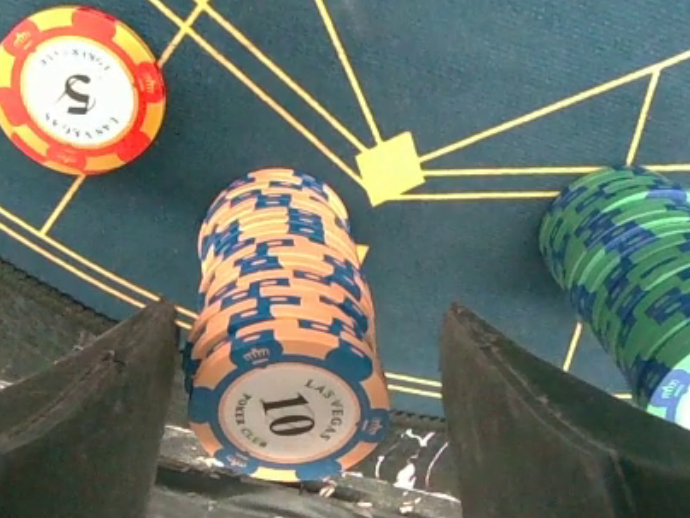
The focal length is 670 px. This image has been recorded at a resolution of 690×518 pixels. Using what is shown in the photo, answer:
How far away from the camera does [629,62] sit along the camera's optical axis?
6.54 inches

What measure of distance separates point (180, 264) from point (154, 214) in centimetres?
1.7

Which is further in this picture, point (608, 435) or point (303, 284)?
point (303, 284)

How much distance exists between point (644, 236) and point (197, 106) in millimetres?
112

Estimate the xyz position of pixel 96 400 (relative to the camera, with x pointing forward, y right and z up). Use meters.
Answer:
(0.094, -0.035, -0.020)

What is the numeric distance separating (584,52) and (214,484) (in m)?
0.201

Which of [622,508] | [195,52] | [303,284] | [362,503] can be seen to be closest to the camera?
[622,508]

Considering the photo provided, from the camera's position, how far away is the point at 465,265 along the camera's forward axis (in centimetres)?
19.7

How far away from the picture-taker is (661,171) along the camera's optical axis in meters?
0.183

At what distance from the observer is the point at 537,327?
0.210 meters

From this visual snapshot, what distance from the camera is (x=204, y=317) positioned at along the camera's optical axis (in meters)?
0.140

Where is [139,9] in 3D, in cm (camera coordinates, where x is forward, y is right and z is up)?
(15.4, -4.9, 5.9)

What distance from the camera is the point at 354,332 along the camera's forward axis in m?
0.133

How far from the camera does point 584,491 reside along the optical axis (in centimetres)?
7.3

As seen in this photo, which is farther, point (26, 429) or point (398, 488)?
point (398, 488)

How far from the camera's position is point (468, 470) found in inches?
4.95

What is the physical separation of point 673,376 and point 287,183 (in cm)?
9.7

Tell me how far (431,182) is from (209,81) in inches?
2.53

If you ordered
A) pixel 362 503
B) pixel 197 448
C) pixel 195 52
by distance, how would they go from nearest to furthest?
1. pixel 195 52
2. pixel 197 448
3. pixel 362 503

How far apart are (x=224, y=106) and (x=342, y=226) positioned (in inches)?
1.68

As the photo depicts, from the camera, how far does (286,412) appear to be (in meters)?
0.132

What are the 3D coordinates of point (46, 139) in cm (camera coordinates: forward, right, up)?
(16.0, -7.3, 2.9)
